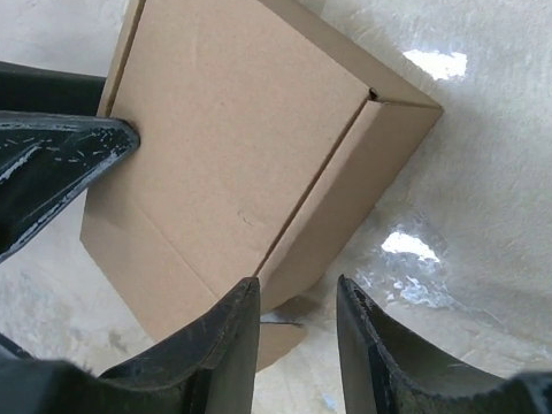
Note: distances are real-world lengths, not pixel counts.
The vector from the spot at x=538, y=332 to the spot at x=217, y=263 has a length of 125 mm.
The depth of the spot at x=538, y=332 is 163 mm.
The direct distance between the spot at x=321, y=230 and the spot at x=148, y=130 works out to 83 mm.
